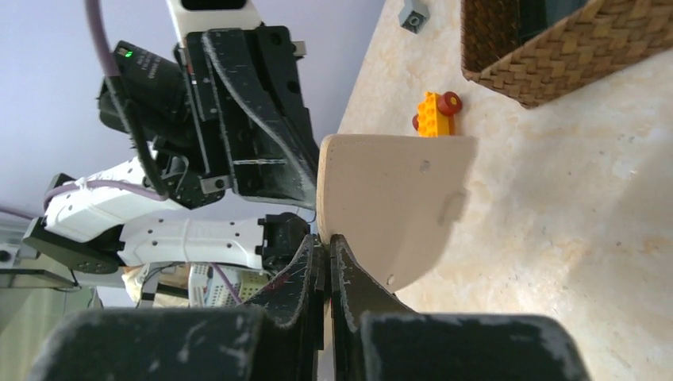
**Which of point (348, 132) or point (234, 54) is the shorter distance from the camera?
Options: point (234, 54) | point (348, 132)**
point (234, 54)

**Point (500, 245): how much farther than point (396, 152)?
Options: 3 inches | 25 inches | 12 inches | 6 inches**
6 inches

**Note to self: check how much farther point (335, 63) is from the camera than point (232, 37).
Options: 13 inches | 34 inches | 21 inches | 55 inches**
21 inches

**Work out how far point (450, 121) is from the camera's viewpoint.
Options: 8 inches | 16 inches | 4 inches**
16 inches

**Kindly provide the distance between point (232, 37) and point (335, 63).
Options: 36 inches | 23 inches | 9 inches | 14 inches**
23 inches

